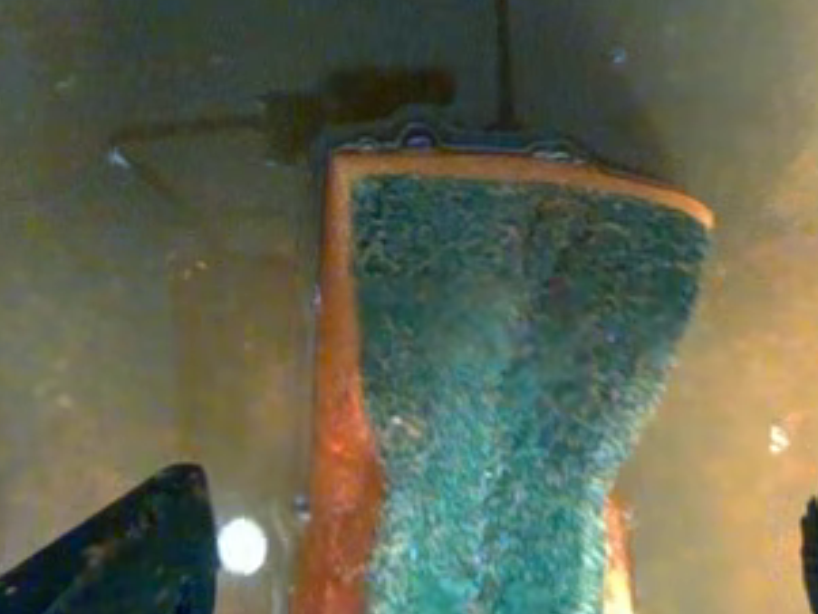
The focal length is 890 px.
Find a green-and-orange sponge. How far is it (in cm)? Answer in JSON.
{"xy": [506, 338], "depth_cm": 11.8}
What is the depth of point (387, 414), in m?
0.12
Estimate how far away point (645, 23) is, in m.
0.15
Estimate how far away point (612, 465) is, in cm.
12.2
